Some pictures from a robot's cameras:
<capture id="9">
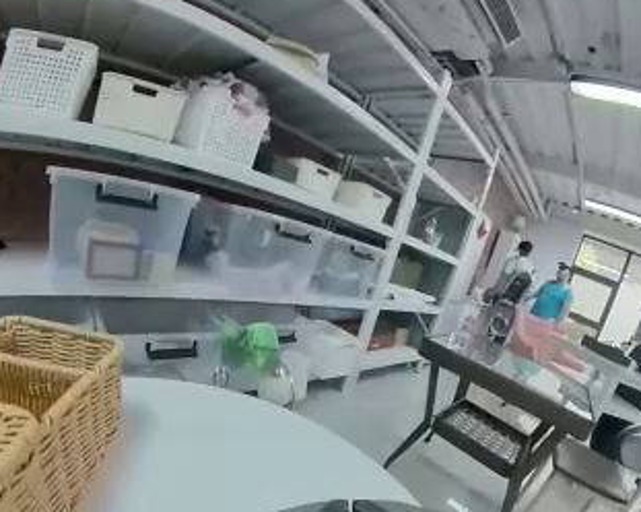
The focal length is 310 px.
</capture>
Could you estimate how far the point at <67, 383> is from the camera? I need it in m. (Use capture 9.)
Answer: approx. 0.17 metres
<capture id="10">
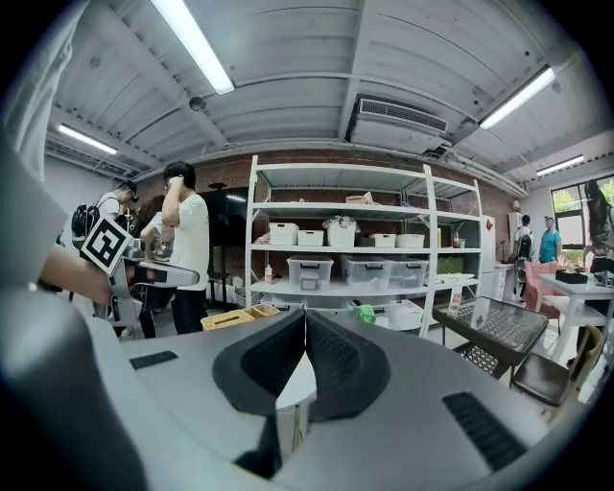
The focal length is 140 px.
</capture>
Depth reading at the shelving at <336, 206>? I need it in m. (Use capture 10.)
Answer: approx. 1.29 metres
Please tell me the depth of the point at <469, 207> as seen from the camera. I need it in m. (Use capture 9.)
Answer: approx. 2.19 metres
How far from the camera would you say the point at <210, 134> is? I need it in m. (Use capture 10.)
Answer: approx. 1.73 metres
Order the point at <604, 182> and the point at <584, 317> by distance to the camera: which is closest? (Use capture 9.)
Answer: the point at <604, 182>
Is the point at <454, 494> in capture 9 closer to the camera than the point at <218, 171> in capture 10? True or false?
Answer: true
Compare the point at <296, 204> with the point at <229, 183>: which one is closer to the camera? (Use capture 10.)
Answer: the point at <296, 204>
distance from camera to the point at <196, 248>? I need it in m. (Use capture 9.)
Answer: approx. 1.36 metres
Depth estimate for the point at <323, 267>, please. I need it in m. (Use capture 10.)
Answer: approx. 1.24 metres
